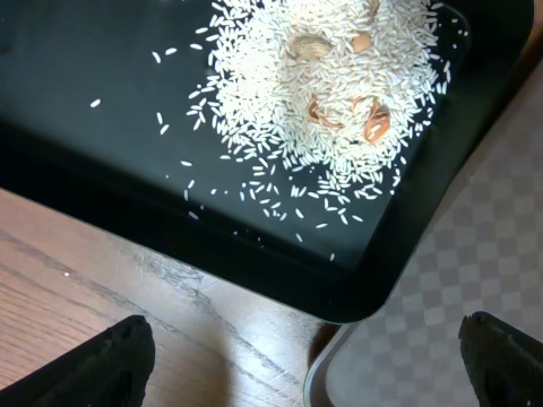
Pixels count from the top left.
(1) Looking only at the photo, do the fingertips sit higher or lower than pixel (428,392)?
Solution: higher
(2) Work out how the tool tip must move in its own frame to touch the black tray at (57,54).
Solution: left: 5.2 in, up: 2.3 in, forward: 5.5 in
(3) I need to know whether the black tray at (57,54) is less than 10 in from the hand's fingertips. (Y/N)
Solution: Y
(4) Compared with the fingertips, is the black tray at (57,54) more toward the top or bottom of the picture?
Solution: top
